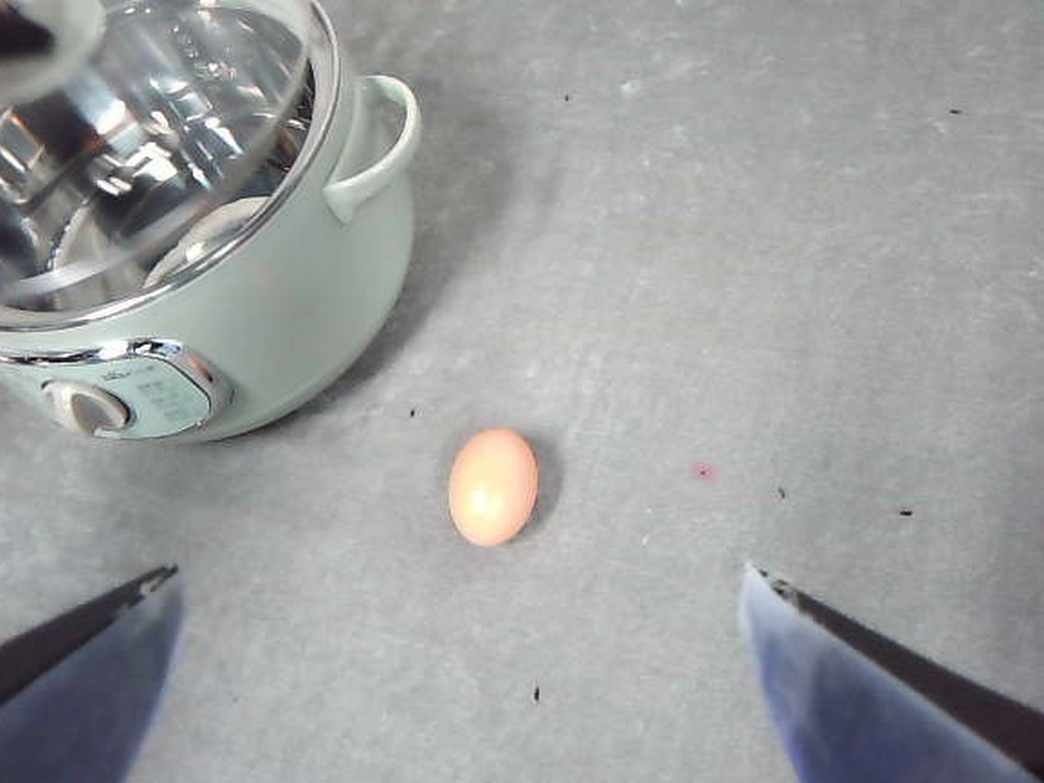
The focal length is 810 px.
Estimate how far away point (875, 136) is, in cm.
45.8
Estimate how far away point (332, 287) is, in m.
0.402
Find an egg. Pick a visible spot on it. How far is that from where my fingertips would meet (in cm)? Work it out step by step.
Where the fingertips would meet: at (480, 587), depth ≈ 13.4 cm
Egg: at (493, 486), depth ≈ 37.9 cm
Forward = object depth - fingertip depth = 37.9 - 13.4 = 24.5 cm
Right of the fingertips ≈ 0.6 cm
Down from the fingertips ≈ 0.0 cm
Total distance = √(forward² + right² + down²) = √(24.5² + 0.6² + 0.0²) = 24.5 cm
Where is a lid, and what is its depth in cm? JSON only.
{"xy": [64, 179], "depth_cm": 46.3}
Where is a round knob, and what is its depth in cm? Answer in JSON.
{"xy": [89, 410], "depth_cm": 38.3}
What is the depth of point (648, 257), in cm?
45.8
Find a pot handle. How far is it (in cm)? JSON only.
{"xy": [348, 193], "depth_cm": 36.8}
